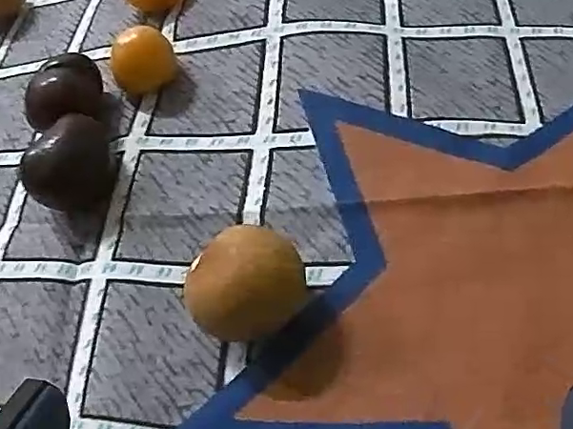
Find the true width of the yellow-brown round fruit seen at (244, 283).
~1.1 in
Give the depth of the yellow-brown round fruit seen at (244, 283) relative to the camera.
~4.8 in
